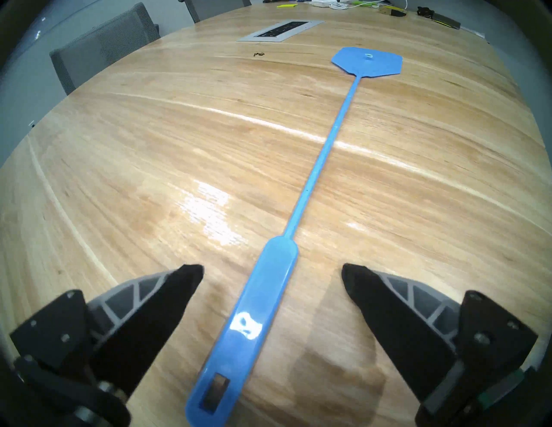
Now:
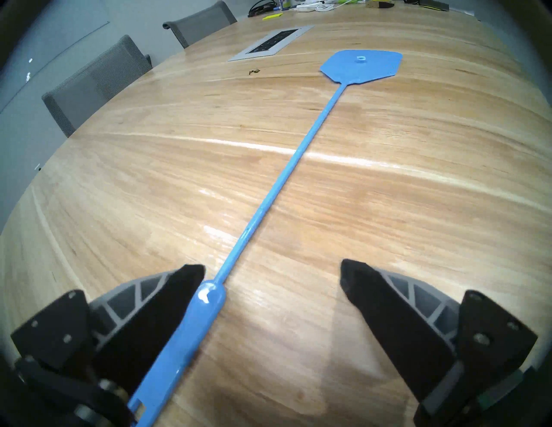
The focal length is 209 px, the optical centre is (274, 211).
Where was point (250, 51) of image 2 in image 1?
[259, 35]
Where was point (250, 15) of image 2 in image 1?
[265, 1]
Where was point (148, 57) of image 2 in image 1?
[156, 26]
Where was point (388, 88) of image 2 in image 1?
[377, 87]
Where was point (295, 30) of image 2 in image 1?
[305, 23]
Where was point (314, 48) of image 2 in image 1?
[319, 42]
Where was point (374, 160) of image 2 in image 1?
[349, 143]
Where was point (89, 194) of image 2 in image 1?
[87, 145]
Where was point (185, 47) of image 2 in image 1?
[196, 21]
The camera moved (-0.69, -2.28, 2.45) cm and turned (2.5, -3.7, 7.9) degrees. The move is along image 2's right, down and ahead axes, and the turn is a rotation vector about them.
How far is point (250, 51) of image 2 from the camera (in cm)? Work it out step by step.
In image 1: (259, 35)
Lens distortion: too large to triangulate
Estimated depth ≈ 44.1 cm
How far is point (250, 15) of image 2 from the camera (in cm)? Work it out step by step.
In image 1: (265, 1)
Lens distortion: too large to triangulate
Estimated depth ≈ 101.2 cm
